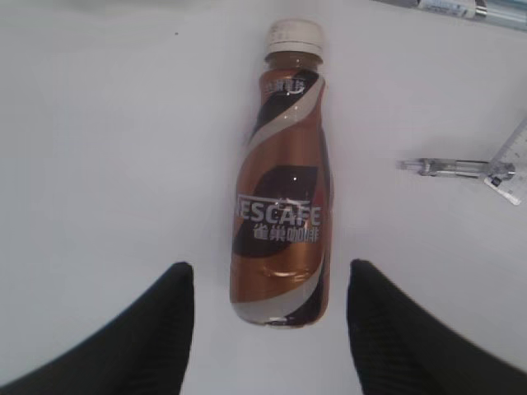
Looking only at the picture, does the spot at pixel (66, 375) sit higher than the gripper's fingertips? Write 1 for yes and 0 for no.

0.

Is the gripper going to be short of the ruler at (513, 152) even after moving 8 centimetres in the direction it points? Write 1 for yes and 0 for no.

1

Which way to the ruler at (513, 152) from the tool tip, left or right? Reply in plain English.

The side of the gripper that the ruler at (513, 152) is on is the right.

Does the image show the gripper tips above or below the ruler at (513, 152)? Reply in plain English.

In the image, the gripper tips are below the ruler at (513, 152).

